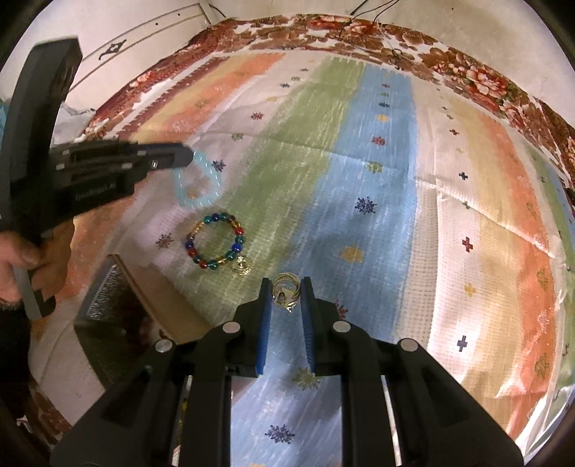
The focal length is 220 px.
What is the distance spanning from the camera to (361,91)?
1.146ft

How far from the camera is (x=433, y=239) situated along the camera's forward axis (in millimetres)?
199

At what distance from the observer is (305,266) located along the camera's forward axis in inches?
7.87

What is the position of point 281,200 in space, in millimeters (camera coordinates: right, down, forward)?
(-7, -34, 237)

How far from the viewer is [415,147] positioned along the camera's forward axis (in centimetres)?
26.4

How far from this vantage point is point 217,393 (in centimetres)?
4.6

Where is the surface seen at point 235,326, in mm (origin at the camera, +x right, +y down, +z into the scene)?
(-20, 36, 76)

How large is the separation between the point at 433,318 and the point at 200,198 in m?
0.28

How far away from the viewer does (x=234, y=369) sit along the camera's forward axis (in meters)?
0.06

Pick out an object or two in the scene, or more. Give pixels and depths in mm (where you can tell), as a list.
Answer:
- pale blue bead bracelet (196, 181)
- striped cloth (359, 180): 242 mm
- open brown box (119, 309): 162 mm
- multicoloured bead bracelet (216, 245)

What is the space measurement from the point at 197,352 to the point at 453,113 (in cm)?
55.7

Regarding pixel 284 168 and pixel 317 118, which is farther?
pixel 317 118

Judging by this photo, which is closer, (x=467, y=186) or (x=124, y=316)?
(x=124, y=316)

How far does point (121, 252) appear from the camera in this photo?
0.21 m

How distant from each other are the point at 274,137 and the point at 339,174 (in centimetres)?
10.9

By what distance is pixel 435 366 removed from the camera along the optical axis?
5.2 cm

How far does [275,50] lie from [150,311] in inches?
28.11

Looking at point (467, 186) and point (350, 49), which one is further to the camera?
point (350, 49)
